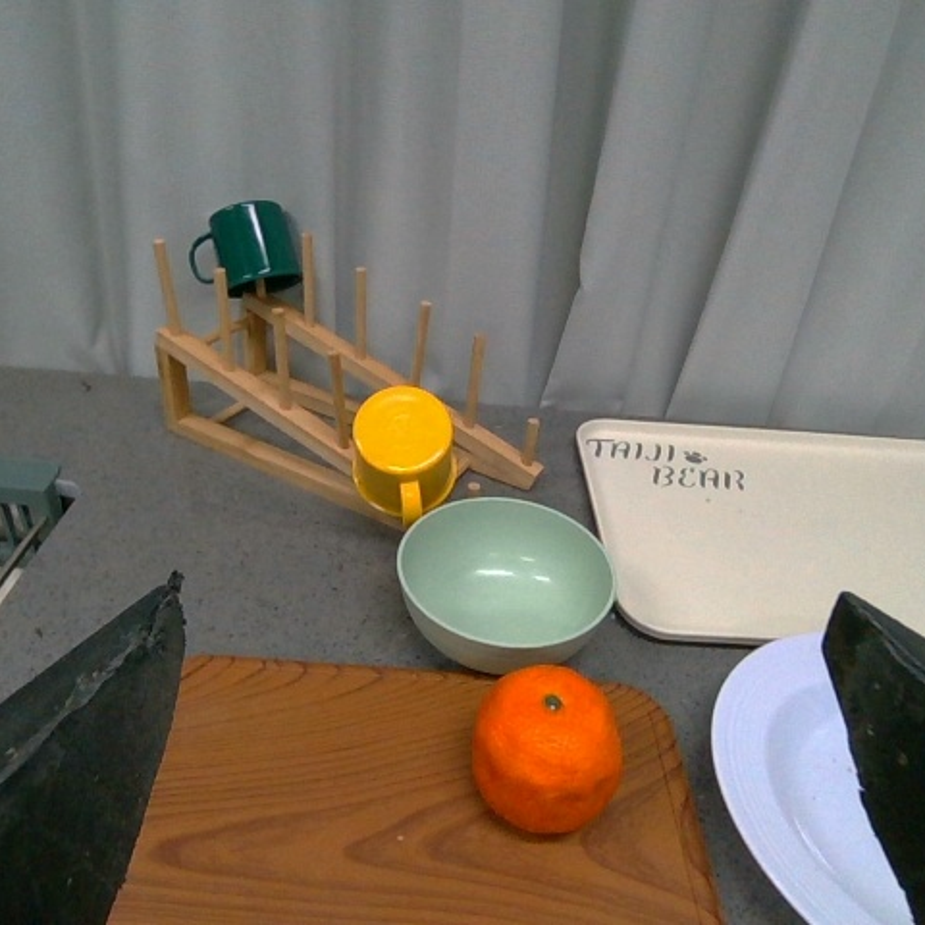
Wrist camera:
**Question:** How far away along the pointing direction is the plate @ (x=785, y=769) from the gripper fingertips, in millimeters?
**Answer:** 200 mm in the pointing direction.

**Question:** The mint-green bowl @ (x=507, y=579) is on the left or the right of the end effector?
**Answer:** Right, that's it.

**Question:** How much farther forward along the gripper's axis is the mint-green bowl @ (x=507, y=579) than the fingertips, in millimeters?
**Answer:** 347 mm or so.

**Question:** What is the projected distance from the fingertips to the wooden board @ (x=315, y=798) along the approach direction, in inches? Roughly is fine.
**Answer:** I'd say 7 in.

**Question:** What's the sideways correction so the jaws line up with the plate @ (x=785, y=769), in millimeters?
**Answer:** I'd say 184 mm right.

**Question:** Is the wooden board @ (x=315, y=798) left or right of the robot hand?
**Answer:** Left!

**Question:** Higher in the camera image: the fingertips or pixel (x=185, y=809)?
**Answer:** In the camera image, the fingertips appear higher than pixel (x=185, y=809).

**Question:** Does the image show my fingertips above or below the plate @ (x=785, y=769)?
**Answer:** The fingertips appear above the plate @ (x=785, y=769) in the image.

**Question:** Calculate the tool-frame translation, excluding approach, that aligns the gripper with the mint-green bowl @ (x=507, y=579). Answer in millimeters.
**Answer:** The gripper should go 46 mm right and 263 mm down.

